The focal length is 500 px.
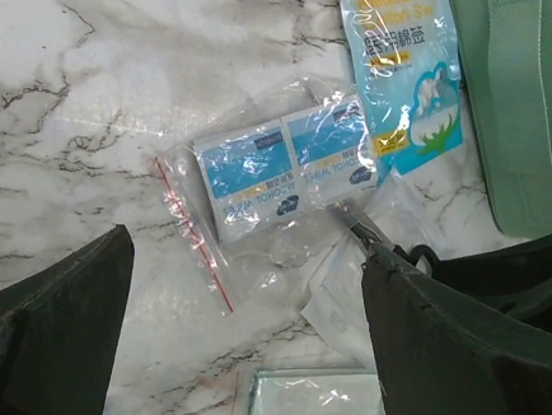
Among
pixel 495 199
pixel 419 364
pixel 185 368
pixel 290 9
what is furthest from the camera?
pixel 495 199

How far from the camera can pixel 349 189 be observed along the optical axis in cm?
28.0

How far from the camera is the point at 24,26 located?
0.186 meters

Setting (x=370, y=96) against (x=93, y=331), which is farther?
(x=370, y=96)

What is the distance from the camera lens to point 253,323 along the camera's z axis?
26.3 centimetres

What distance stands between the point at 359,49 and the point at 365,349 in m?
0.184

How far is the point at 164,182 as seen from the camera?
0.743 feet

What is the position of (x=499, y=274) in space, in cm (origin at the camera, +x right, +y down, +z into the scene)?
(12.2, 3.6, 27.6)

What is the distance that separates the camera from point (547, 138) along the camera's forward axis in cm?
31.6

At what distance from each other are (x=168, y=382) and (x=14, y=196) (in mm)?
110

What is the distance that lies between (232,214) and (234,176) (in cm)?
1.9

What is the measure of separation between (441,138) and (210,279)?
19.0cm

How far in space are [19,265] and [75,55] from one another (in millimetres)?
87

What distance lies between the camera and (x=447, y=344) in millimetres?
86

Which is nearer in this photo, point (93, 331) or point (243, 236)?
point (93, 331)

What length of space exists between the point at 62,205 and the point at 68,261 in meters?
0.085

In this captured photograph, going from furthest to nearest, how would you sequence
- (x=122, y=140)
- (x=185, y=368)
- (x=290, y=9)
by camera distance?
(x=290, y=9)
(x=185, y=368)
(x=122, y=140)

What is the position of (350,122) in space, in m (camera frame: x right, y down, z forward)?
(0.041, -0.047, 0.275)

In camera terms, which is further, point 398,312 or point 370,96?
point 370,96

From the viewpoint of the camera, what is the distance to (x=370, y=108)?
288 millimetres

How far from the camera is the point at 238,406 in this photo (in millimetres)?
261

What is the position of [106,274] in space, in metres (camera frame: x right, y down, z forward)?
(-0.047, 0.019, 0.137)

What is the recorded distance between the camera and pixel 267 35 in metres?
0.255
